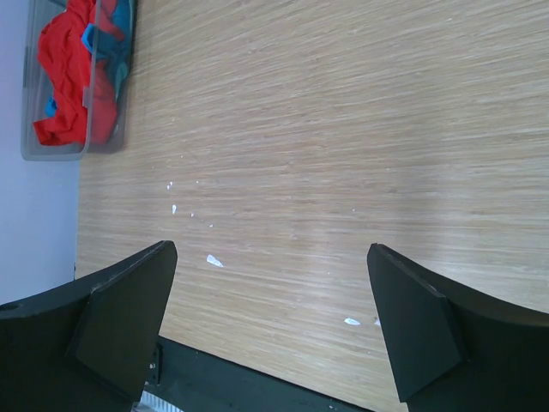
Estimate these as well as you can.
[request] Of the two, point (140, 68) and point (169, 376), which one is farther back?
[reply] Point (140, 68).
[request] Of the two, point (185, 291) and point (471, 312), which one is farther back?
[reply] Point (185, 291).
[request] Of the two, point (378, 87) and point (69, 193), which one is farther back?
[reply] Point (69, 193).
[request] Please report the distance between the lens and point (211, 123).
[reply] 529 mm.
